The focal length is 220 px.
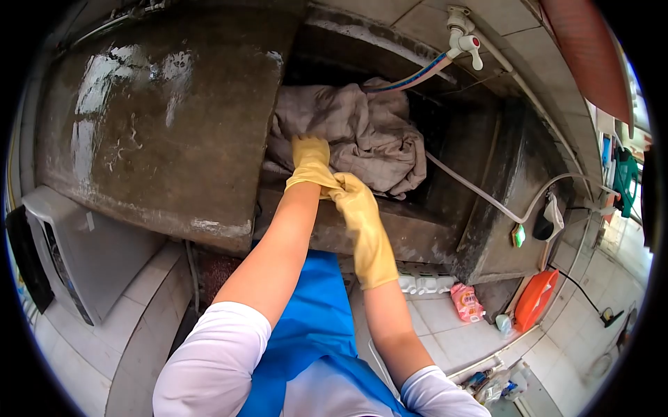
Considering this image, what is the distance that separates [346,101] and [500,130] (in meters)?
0.506

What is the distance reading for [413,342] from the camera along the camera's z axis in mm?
276

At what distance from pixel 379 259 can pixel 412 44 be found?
0.515 m

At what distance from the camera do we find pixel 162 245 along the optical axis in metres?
0.904

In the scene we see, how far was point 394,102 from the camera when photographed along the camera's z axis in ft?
2.096

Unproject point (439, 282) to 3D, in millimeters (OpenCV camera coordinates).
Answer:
(744, 569, 1269)

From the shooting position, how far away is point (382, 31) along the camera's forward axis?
1.273ft

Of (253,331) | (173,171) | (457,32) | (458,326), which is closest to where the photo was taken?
(253,331)

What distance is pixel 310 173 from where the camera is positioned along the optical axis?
0.381 meters

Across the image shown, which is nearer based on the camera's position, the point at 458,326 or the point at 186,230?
the point at 186,230

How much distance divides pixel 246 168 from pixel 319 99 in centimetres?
34.7

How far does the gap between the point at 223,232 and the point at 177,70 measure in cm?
37.5

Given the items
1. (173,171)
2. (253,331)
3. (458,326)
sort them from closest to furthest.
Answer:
(253,331)
(173,171)
(458,326)

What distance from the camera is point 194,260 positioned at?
1.138 metres

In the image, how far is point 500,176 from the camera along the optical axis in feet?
1.603

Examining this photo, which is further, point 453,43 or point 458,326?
point 458,326

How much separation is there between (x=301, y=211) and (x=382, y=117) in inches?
20.12

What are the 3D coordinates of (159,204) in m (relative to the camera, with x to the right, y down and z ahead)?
(-0.388, 0.010, 0.368)

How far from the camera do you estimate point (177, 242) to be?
101.8cm

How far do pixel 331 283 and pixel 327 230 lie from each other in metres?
0.221

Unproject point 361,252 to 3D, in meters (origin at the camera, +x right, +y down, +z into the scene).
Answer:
(0.052, 0.095, 0.377)

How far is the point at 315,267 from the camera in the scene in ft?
2.349

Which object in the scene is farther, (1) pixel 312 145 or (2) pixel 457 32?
(1) pixel 312 145
